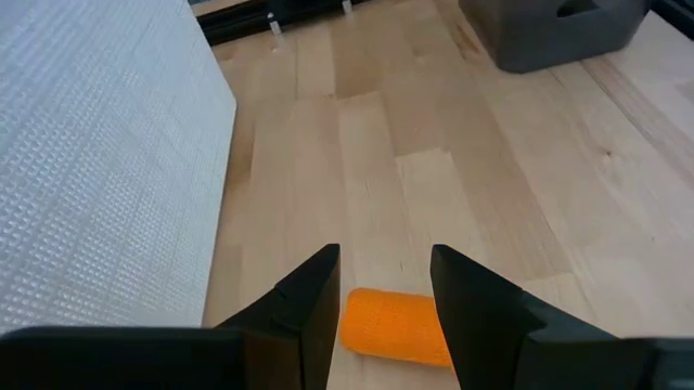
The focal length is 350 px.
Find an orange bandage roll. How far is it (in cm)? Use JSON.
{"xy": [388, 325], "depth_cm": 20.7}
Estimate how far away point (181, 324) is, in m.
0.243
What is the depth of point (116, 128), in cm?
20.9
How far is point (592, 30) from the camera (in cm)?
32.2
